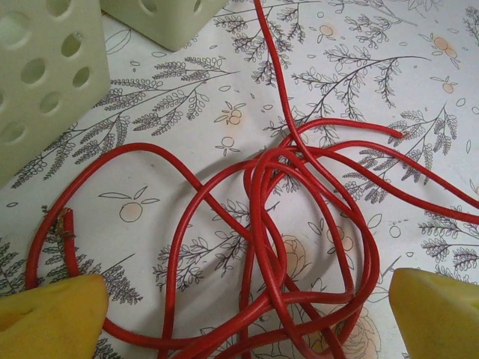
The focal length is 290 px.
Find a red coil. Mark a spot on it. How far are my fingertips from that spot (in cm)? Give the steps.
Where the fingertips would meet: pixel (247, 286), depth: about 9.4 cm
Red coil: pixel (353, 298), depth: about 9.7 cm
Forward = object depth - fingertip depth = 9.7 - 9.4 = 0.3 cm
Right of the fingertips: about 3.6 cm
Down from the fingertips: about 0.6 cm
Distance = sqrt(forward^2 + right^2 + down^2) = sqrt(0.3^2 + 3.6^2 + 0.6^2) = 3.7 cm
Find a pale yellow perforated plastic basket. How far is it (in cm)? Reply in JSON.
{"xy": [54, 65], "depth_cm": 8.9}
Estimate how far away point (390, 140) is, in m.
0.16
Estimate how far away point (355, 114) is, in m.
0.16
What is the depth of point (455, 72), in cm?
19.9
